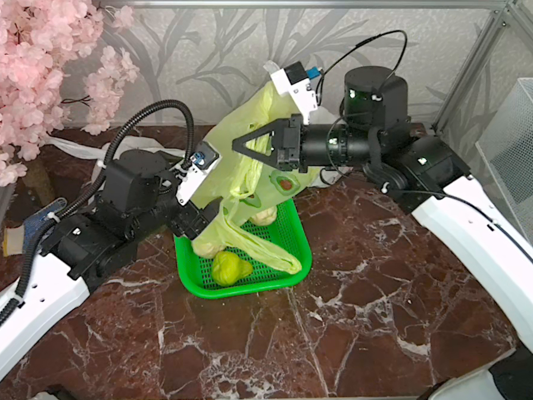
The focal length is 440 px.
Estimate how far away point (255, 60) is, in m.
1.121
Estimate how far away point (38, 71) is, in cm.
73.0
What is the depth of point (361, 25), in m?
1.046
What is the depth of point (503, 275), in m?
0.440
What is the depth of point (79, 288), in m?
0.479
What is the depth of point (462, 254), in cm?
47.6
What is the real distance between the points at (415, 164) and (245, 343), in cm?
53.7
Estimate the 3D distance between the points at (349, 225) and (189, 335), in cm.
44.7
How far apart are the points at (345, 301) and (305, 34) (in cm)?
61.9
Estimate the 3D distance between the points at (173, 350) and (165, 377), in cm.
4.9
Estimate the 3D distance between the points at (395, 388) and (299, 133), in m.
0.565
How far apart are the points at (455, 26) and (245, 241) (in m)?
0.763
